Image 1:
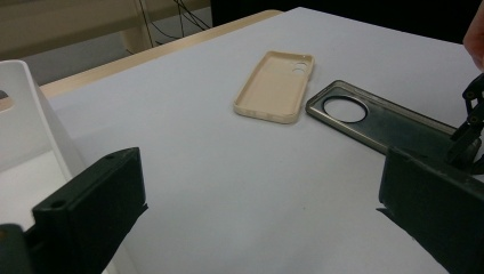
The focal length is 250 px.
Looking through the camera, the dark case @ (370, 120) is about 0.3 meters away.
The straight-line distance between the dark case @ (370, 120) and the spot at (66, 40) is 1.7 meters.
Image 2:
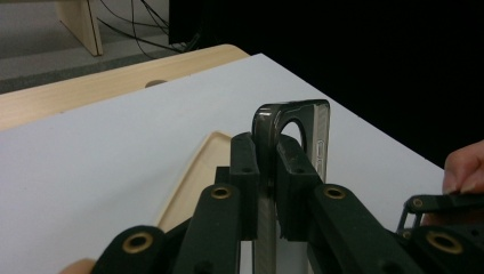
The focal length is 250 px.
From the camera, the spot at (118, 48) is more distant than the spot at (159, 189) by 1.4 meters.
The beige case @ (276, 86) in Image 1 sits 0.4 meters from the camera.
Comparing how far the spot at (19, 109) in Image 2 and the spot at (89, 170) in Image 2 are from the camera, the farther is the spot at (19, 109) in Image 2.
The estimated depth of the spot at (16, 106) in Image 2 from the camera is 0.3 meters.
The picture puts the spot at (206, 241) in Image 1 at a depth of 0.2 meters.
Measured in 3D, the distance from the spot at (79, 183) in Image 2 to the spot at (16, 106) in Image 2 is 0.2 meters.
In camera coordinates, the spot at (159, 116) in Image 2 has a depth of 0.3 meters.
